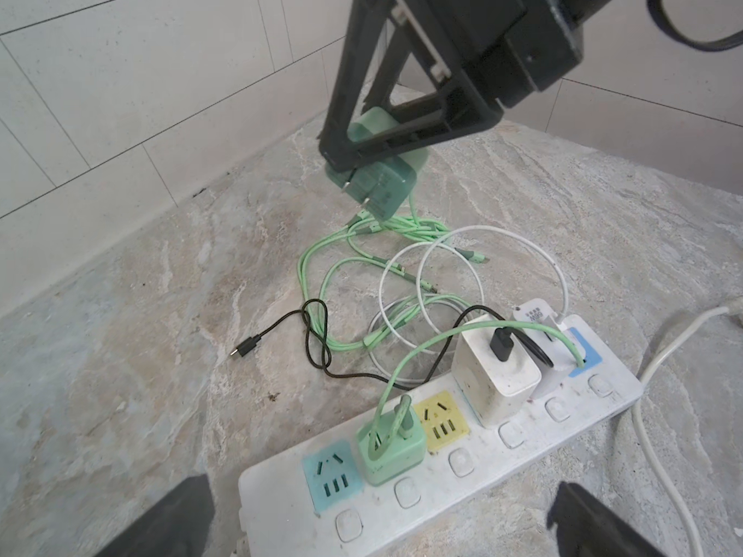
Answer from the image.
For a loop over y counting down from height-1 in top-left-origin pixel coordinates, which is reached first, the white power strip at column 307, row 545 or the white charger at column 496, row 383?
the white power strip

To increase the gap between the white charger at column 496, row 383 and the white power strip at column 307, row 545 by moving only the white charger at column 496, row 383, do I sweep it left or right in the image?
right

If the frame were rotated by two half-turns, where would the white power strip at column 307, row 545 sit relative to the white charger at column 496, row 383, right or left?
left

